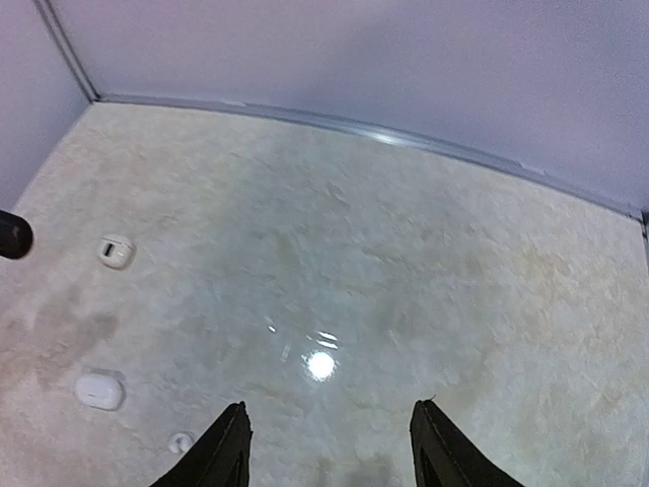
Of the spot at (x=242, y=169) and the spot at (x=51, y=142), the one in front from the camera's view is the spot at (x=242, y=169).
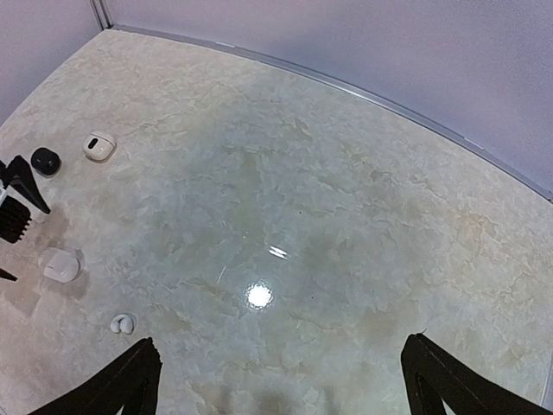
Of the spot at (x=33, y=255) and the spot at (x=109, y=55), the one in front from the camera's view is the spot at (x=33, y=255).
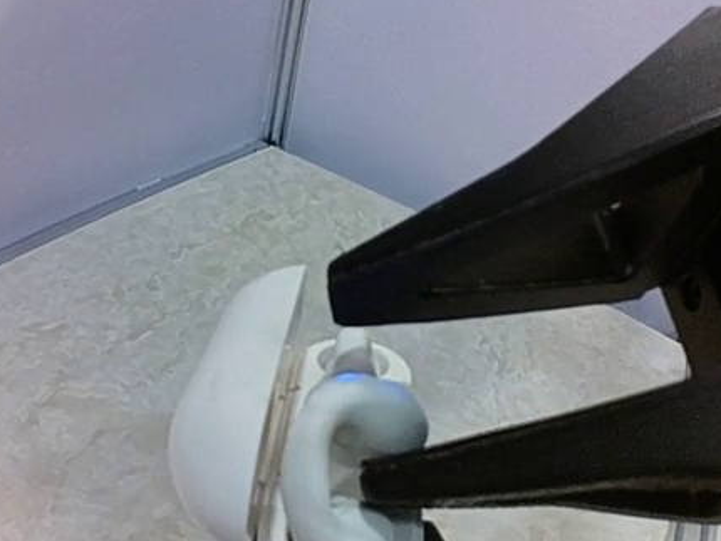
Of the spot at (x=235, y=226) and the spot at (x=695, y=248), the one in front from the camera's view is the spot at (x=695, y=248).
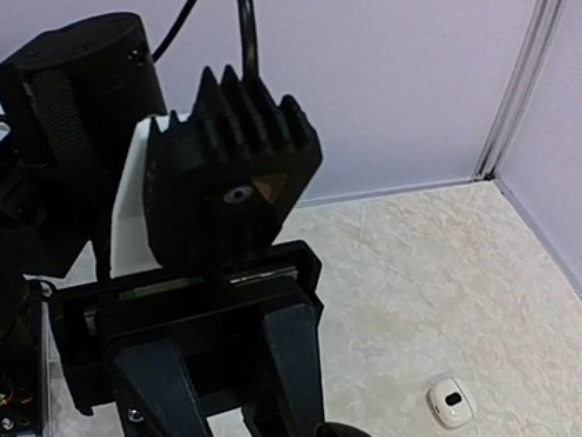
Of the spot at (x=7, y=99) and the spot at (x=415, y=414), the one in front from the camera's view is the spot at (x=7, y=99).
